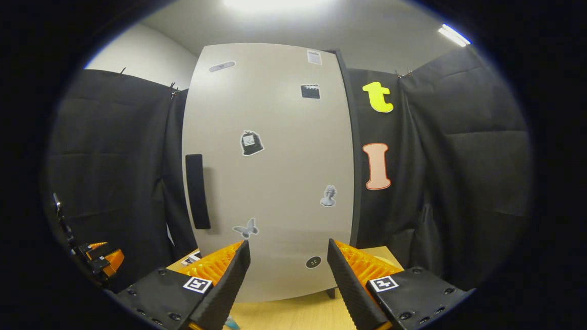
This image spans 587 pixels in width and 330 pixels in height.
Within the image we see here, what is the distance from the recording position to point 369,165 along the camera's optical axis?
0.88 m

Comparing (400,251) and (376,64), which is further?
(376,64)

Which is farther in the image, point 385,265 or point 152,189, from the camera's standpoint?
point 152,189

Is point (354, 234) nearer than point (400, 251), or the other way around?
point (354, 234)

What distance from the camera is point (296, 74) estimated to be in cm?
32.0

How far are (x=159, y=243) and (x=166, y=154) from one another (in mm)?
795

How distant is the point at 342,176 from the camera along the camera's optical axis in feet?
1.09

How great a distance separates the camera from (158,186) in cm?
84.5

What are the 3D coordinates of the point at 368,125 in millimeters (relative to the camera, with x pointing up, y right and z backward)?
(281, 465, -896)

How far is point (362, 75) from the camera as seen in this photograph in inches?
36.44

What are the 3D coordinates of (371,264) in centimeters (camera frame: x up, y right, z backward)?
(-8.1, 5.8, -8.7)

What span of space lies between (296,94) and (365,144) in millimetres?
712

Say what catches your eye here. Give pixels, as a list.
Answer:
- cabinet door [272,166]

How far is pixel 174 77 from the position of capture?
1.29 metres

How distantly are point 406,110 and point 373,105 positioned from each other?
26.4 cm

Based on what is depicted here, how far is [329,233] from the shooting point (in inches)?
12.63

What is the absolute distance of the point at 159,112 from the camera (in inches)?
34.55

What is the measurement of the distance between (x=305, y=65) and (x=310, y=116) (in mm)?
165
